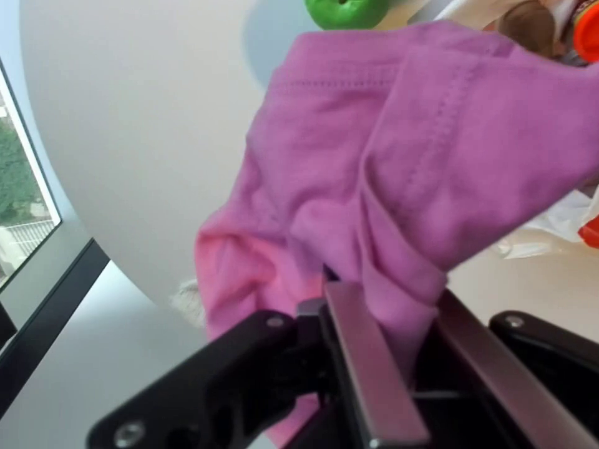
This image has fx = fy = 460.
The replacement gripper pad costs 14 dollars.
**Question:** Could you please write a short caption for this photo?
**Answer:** A robotic gripper holds a piece of pink fabric above a pale surface.

**Question:** Verify: pixel (87,309) has smaller depth from the camera than pixel (201,121).
**Answer:** No

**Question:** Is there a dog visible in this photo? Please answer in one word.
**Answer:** No

**Question:** Distance of the pink shirt @ (341,124) relative to pixel (87,309)? Tell me briefly.
**Answer:** About 160 centimetres.

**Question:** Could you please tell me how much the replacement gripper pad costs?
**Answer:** 14 dollars

**Question:** If I'm looking through this camera, how far away is pixel (43,106)? Tell me briefly.
**Answer:** It's roughly 59 centimetres from the lens.

**Question:** What depth does the camera see the pink shirt @ (341,124) at? Tell me briefly.
**Answer:** The pink shirt @ (341,124) sits about 14 centimetres away.

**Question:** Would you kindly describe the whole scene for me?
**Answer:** A dark mechanical gripper is grasping a crumpled pink cloth with stitched seams over a pale, curved-edged surface. A green round object and several other colorful items sit near the top and right edges. On the left, a window shows some greenery and a railing outside.

